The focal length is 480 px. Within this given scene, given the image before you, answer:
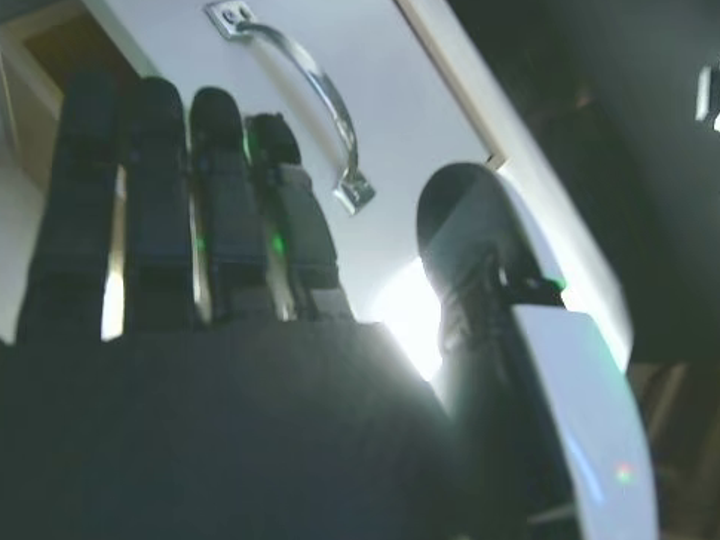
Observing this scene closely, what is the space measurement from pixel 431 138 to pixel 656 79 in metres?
0.619

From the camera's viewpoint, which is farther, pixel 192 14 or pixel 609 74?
pixel 609 74

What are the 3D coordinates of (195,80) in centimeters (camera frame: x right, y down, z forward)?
(-8.1, -9.3, 22.6)

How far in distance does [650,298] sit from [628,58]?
19.67 inches

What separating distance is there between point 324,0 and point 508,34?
670mm

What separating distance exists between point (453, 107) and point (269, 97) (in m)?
0.214

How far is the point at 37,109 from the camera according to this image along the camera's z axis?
26.8cm

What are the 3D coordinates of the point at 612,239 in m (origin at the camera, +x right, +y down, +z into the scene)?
(0.516, -0.062, 0.979)

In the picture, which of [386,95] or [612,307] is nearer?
[386,95]

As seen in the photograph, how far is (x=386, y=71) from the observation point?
380 millimetres

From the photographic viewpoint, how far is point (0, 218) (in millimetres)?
390

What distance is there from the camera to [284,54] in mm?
279

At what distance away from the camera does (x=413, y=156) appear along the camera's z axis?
1.255 ft

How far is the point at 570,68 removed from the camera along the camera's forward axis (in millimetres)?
858

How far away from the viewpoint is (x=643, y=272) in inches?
39.28

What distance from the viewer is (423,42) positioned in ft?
1.353

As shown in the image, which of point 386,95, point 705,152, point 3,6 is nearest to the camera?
point 3,6

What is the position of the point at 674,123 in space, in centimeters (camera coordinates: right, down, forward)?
(54.0, -25.1, 80.9)

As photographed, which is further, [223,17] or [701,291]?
[701,291]

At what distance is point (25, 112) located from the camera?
288 millimetres

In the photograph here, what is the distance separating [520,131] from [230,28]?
2.062 feet

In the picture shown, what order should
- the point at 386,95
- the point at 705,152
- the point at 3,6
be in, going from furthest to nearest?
the point at 705,152
the point at 386,95
the point at 3,6

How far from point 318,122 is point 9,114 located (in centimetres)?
22.9
